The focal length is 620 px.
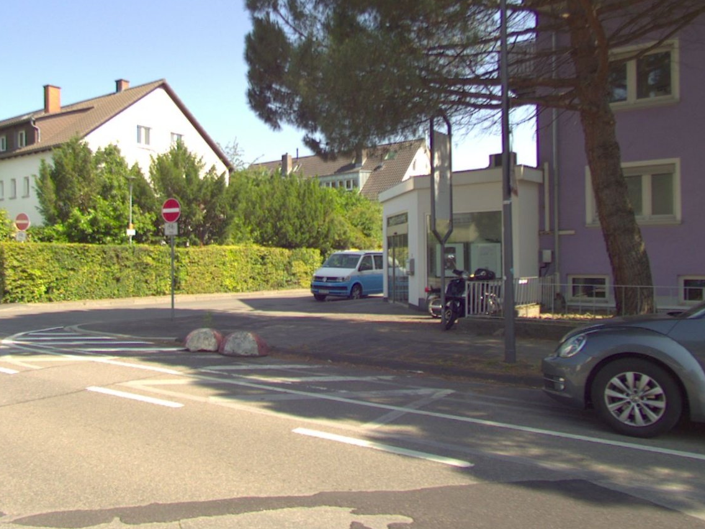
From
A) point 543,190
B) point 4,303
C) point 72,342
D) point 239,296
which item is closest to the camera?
point 72,342

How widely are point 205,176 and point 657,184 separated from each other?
18534mm

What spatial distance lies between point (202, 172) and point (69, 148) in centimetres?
645

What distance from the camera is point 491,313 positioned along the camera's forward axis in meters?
12.5

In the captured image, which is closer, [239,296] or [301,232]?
[239,296]

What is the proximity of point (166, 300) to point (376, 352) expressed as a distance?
53.9 feet

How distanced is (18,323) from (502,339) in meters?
12.4

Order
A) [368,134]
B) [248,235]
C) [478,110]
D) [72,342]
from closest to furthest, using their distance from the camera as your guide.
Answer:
[368,134] < [72,342] < [478,110] < [248,235]

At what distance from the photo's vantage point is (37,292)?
64.6ft

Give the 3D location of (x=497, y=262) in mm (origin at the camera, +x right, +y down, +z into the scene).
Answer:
(3549, -67, 16201)

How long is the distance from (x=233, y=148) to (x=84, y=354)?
47.4 m

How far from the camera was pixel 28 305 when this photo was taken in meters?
19.5

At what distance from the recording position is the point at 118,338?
12.1 metres

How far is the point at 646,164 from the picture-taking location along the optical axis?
15.6 meters

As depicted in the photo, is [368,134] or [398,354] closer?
[398,354]

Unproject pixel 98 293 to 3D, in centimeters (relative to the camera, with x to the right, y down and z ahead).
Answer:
(-926, 106, 2167)

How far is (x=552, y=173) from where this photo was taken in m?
16.6

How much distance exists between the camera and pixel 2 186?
97.7ft

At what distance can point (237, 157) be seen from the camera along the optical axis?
5551 centimetres

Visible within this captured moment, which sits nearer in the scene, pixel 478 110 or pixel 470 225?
pixel 478 110

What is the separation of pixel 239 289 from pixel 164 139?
31.7ft

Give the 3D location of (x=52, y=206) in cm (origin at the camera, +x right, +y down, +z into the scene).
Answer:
(-1152, -217, 2244)

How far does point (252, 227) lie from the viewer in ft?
102
